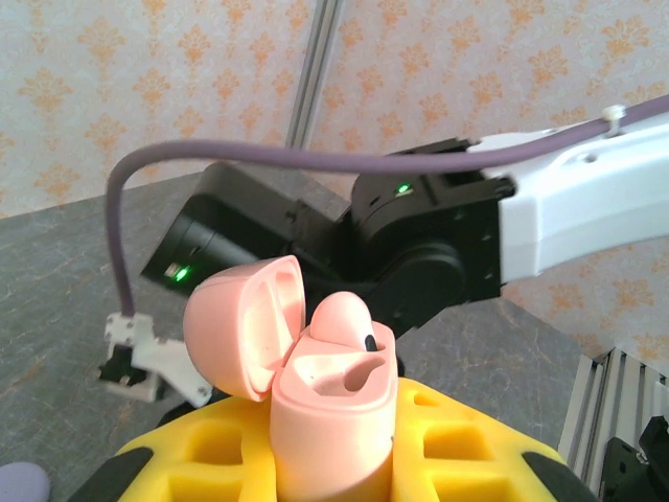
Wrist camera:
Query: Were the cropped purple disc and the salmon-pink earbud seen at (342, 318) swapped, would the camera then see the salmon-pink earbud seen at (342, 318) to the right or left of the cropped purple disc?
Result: left
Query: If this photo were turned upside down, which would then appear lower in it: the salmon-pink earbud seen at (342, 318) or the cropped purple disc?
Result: the salmon-pink earbud
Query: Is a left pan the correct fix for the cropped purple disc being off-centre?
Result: yes
